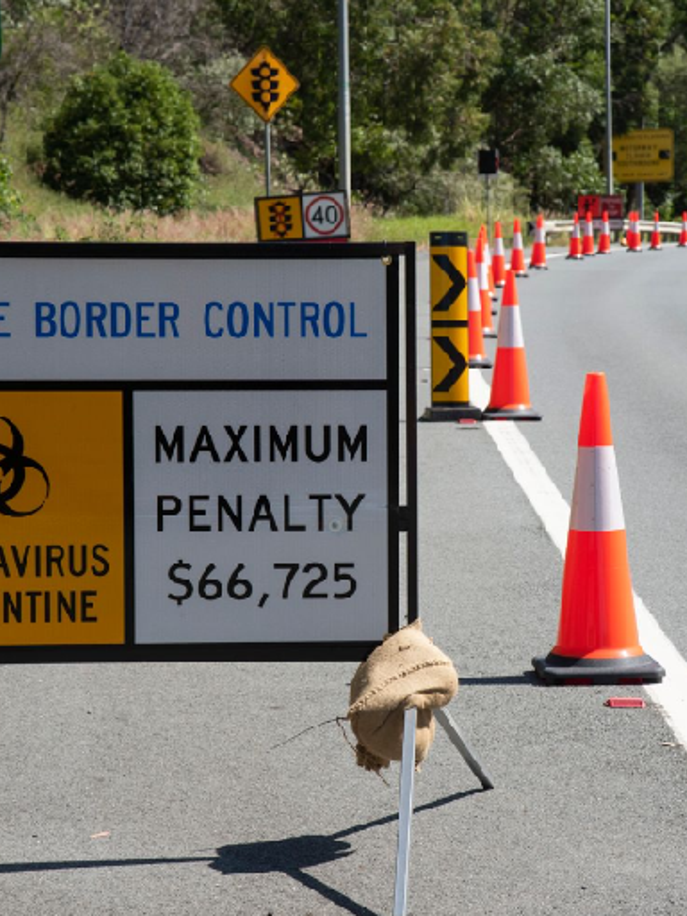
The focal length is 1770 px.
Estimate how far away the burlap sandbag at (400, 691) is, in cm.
421.1
